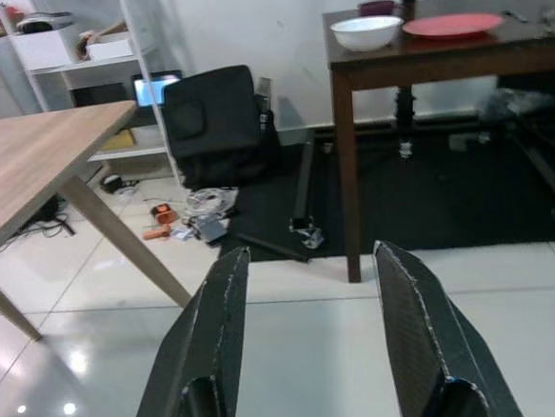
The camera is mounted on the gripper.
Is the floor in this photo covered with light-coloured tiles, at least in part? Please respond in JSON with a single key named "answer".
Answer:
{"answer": "yes"}
Compute the depth difference, the spot seen at (67, 46) minus the surface at (387, 316). I need it in millimetres.
Answer:
1492
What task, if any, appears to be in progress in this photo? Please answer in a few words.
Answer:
No clear task; the gripper is empty.
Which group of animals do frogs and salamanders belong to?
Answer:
Frogs and salamanders are amphibians.
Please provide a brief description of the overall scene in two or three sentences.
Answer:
The photo shows an indoor room with a glossy tiled floor, viewed from between two dark gripper fingers. A light wooden table stands on the left, and a dark wooden table holding dishes stands on the right. Between them, a black object leans near the wall, with cables and assorted items lying on the floor beside a black mat.
